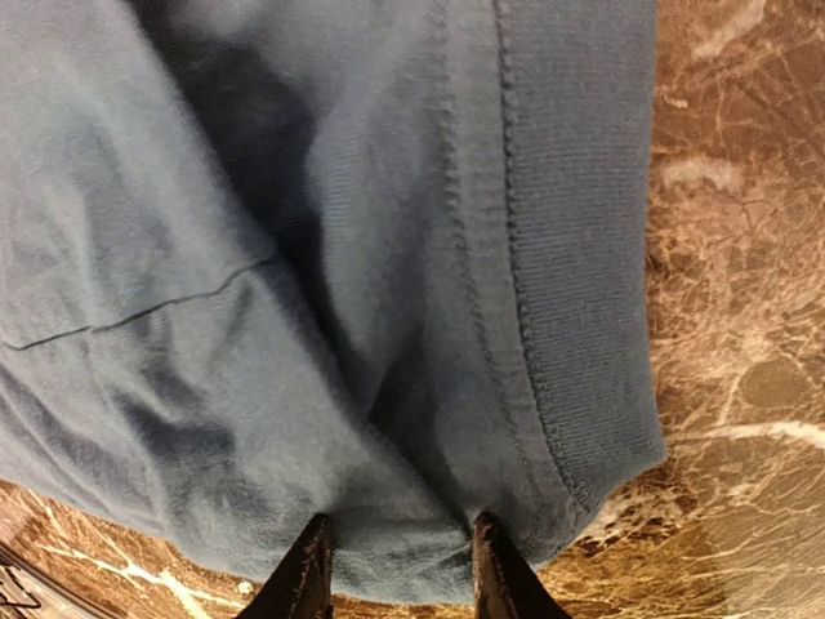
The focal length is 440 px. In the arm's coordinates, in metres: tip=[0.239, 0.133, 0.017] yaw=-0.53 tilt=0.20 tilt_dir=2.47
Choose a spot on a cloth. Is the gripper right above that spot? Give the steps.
Cloth: at (322, 257)
Spot straight below the gripper: (402, 534)
Gap right in the image ~ -0.011 m
Gap up in the image ~ 0.066 m
Image right, in the arm's axes = (cos(yaw), sin(yaw)) = (cos(-0.53), sin(-0.53)) = (0.863, -0.506)
Image up, in the arm's axes = (-sin(yaw), cos(yaw)) = (0.506, 0.863)
Move = gap right * image right + gap up * image up = -0.011 * (0.863, -0.506) + 0.066 * (0.506, 0.863) = (0.024, 0.063) m
Goal = tip + move = (0.239, 0.133) + (0.024, 0.063) = (0.263, 0.196) m
Distance to move = sqrt(0.024**2 + 0.063**2) = 0.067 m
Lined up (within 0.02 m)? 0.067 >= 0.02, so no
